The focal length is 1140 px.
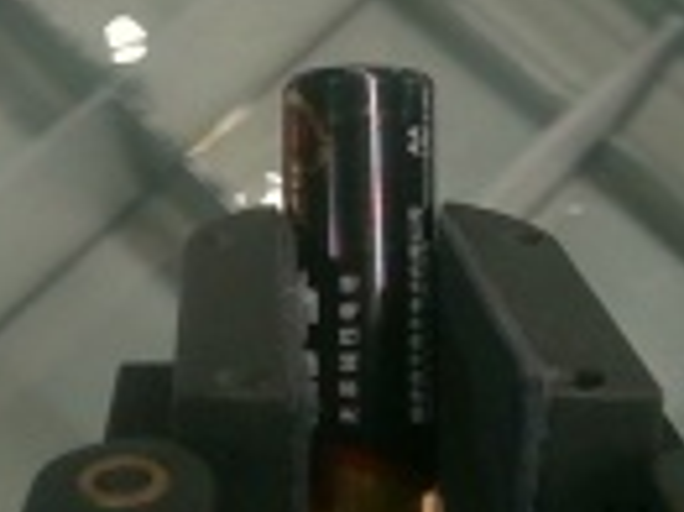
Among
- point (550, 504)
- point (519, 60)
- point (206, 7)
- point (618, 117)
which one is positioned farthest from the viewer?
point (519, 60)

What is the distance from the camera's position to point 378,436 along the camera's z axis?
96 millimetres

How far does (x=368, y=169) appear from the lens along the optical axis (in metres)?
0.10

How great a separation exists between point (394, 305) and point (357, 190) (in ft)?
0.03

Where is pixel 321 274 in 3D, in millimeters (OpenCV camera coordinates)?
(-2, 2, 99)

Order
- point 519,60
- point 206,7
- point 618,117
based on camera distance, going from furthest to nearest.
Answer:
point 519,60, point 618,117, point 206,7

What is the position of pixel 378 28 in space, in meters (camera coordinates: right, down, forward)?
(0.006, -0.040, 0.203)

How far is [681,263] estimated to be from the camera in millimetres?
193

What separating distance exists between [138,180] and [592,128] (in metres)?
0.07

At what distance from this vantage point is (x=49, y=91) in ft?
0.65

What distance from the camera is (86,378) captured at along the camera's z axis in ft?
0.61

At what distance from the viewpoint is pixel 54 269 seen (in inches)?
7.39

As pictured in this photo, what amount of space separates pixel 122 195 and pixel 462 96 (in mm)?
61

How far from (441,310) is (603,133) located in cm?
9.4

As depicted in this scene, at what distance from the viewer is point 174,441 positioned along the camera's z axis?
7.7cm

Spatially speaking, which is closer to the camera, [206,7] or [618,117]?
[206,7]

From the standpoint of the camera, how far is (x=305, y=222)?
103 millimetres

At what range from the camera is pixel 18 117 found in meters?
0.20

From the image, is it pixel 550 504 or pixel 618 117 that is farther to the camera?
pixel 618 117

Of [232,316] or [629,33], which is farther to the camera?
[629,33]

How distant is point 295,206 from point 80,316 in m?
0.09

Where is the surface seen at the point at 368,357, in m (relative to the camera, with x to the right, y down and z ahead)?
(0.002, 0.009, 0.097)
